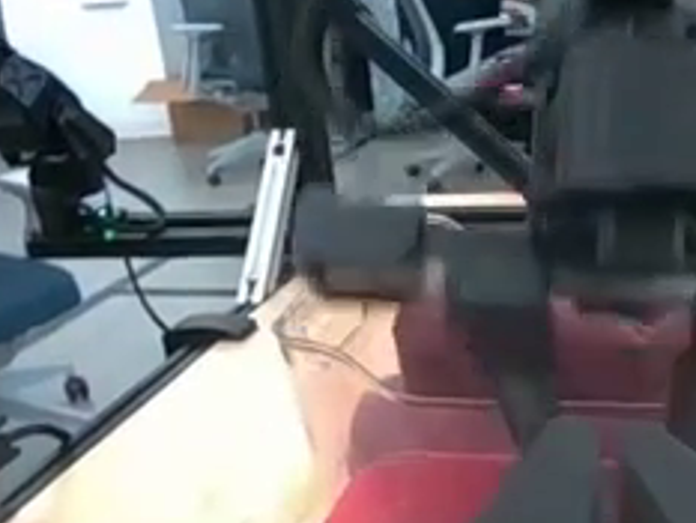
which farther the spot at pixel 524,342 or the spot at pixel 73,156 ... the spot at pixel 73,156
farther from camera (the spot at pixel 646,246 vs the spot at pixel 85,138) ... the spot at pixel 85,138
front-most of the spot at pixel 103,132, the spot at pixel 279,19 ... the spot at pixel 279,19
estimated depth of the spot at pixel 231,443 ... 54 cm
